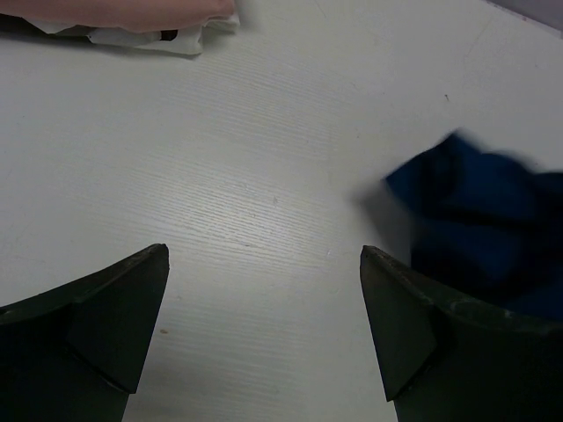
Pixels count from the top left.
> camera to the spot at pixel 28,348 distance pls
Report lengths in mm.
68 millimetres.
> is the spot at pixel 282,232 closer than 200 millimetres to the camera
No.
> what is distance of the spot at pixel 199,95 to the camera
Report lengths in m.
0.332 metres.
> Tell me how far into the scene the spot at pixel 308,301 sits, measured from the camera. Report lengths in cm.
32.5 centimetres.
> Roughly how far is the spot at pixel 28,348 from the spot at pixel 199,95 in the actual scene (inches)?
11.8 inches.
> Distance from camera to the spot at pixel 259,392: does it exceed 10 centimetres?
Yes.
